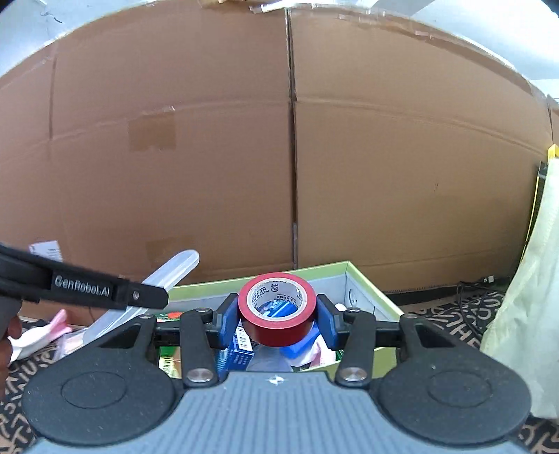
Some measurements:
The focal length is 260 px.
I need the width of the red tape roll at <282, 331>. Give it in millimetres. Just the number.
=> 37
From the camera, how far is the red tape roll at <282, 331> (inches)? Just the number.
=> 4.6
